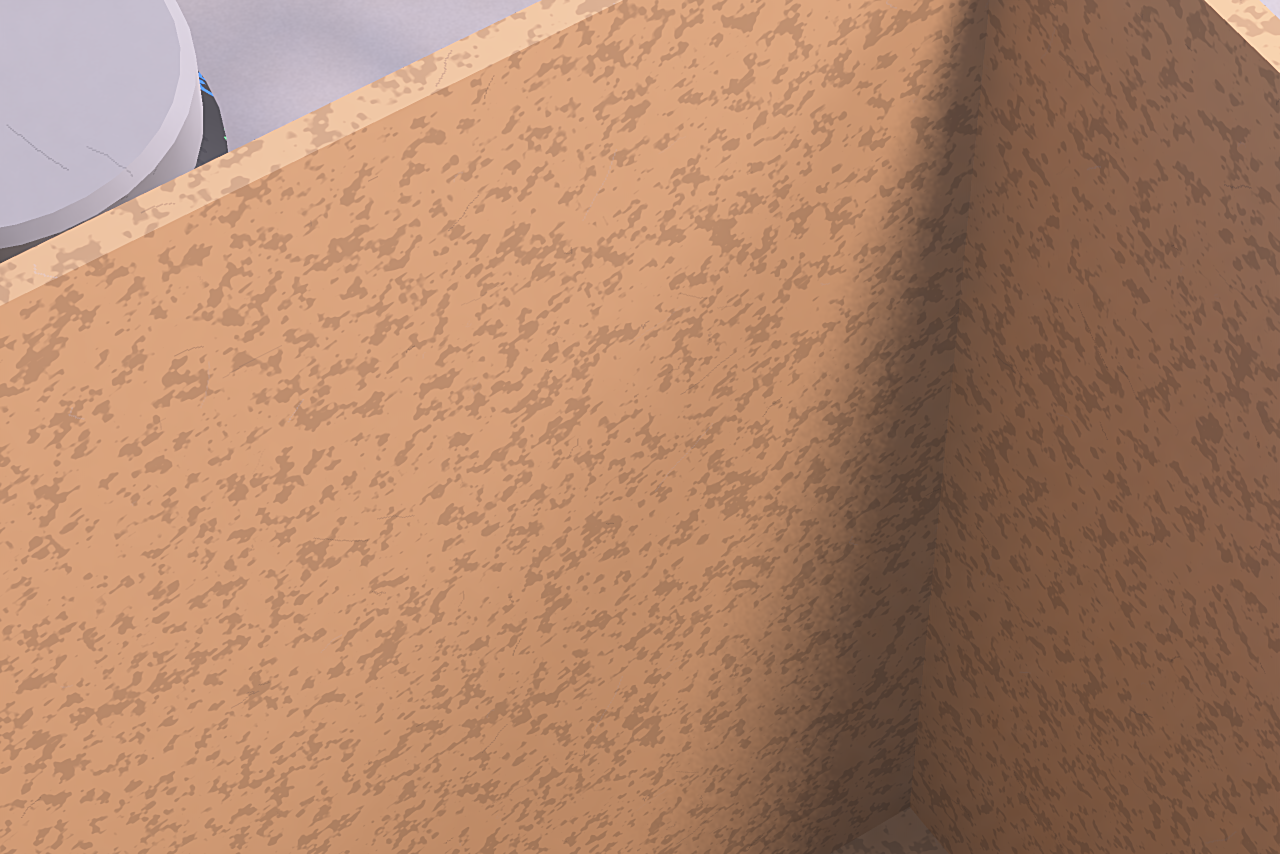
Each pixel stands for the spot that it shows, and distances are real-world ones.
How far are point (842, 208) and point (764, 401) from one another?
3.3 centimetres

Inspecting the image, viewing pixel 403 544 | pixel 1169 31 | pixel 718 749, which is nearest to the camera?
pixel 1169 31

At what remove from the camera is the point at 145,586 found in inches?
18.00

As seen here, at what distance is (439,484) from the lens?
47.9cm

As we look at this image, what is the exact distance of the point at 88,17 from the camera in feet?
1.822

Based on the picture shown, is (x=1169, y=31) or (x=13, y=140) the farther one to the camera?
(x=13, y=140)

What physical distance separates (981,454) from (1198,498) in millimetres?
55

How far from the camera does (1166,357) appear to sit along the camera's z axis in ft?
1.570

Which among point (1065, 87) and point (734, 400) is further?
point (734, 400)

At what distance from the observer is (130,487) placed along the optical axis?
0.442 meters

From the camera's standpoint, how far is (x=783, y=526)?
21.10 inches

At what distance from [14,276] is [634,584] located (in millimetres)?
136

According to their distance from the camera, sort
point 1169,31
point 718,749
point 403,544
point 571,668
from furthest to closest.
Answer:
point 718,749, point 571,668, point 403,544, point 1169,31

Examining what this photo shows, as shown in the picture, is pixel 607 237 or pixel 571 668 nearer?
pixel 607 237

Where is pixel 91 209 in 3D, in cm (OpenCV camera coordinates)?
(-7.5, -3.0, 53.6)

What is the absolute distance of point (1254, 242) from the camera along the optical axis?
1.468 feet

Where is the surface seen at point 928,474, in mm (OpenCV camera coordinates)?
(40, 7, 550)

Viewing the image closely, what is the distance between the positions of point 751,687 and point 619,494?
68 millimetres

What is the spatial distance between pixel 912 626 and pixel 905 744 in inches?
1.30

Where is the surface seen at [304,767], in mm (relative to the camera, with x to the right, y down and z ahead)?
(-43, 44, 506)

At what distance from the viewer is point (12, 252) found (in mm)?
534

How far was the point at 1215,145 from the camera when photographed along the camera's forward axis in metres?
0.445

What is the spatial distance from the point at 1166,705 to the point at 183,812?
0.432ft
